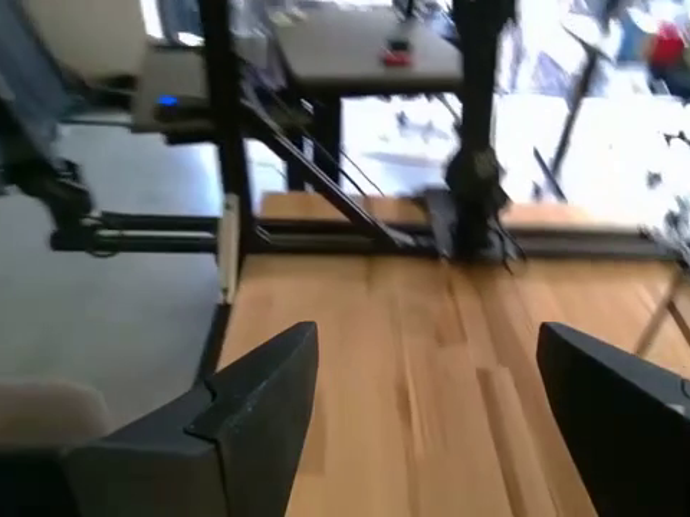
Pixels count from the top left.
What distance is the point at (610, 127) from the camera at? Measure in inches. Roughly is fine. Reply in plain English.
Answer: In camera coordinates, the point at (610, 127) has a depth of 129 inches.
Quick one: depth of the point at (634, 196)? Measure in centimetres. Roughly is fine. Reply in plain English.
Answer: Along the camera's viewing axis, the point at (634, 196) is 259 centimetres out.
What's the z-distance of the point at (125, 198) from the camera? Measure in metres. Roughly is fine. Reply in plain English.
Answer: The distance from the camera to the point at (125, 198) is 2.45 metres.
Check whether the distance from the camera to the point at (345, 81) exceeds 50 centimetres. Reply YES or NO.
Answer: YES
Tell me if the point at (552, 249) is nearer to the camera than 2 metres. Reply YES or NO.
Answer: YES
